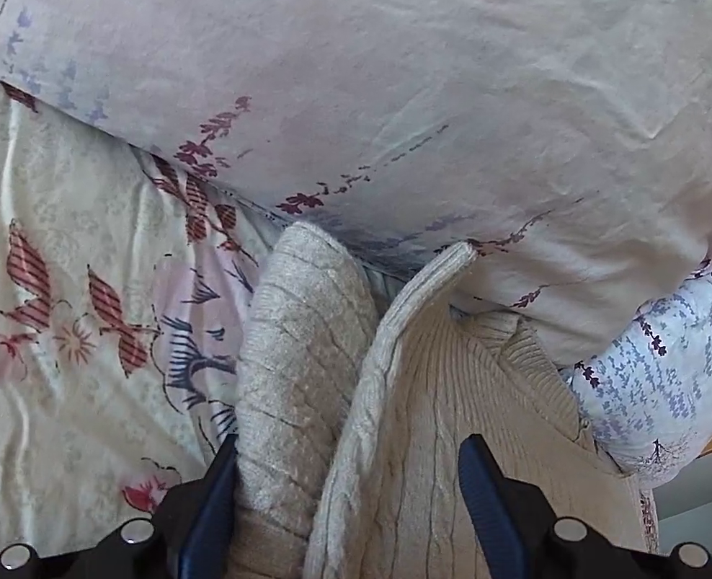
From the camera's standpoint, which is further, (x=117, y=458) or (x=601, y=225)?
(x=601, y=225)

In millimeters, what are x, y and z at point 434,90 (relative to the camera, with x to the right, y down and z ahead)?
(20, -51, 103)

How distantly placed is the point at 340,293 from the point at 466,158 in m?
0.055

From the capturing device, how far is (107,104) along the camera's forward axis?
104 mm

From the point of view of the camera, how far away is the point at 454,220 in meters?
0.147

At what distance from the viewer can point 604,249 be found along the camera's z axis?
16.9 centimetres

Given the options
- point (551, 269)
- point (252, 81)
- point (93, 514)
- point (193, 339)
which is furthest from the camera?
point (551, 269)

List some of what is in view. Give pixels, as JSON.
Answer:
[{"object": "sweater", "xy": [418, 552]}]

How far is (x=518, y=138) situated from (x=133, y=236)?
11.5cm

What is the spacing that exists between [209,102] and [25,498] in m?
0.104

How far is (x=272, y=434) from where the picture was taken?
105 millimetres

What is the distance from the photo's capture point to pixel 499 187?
133 millimetres

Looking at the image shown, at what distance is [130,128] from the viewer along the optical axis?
0.114 meters

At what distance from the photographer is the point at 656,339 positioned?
1.009 ft

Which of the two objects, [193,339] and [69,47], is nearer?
[69,47]

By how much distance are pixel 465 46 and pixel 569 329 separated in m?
0.191

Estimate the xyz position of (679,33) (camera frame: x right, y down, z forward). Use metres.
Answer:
(0.097, -0.081, 0.090)

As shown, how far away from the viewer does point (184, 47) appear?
0.089m
